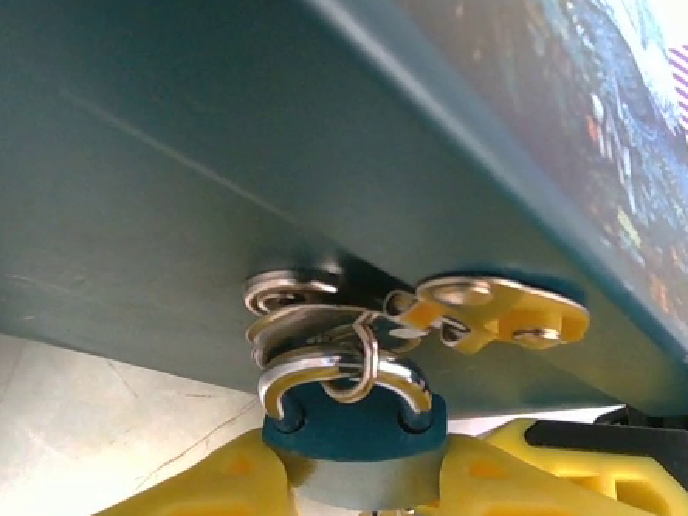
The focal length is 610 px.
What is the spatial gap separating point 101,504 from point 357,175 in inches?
3.81

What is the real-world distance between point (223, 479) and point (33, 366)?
49mm

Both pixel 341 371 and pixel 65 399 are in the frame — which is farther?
pixel 65 399

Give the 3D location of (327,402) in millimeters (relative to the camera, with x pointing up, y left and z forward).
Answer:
(-21, 2, 88)

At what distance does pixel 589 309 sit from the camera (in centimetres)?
6.6

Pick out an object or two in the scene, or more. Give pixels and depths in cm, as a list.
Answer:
- silver shackle (340, 374): 7.8 cm
- padlock (352, 428): 8.5 cm
- dark blue painted tin (185, 118): 4.4 cm

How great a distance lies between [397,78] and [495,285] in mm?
28

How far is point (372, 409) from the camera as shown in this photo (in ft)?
0.28

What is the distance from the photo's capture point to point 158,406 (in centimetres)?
12.5

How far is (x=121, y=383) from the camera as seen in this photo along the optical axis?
119mm

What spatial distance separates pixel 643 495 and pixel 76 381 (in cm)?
11.0

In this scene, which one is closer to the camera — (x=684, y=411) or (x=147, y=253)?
(x=147, y=253)

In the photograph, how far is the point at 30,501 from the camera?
10.5 centimetres

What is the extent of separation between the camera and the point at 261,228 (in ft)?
0.20

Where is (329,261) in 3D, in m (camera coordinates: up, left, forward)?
(0.000, 0.002, 0.068)

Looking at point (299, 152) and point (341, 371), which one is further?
point (341, 371)

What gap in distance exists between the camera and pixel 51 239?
0.224ft

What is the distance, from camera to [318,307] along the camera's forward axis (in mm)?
73
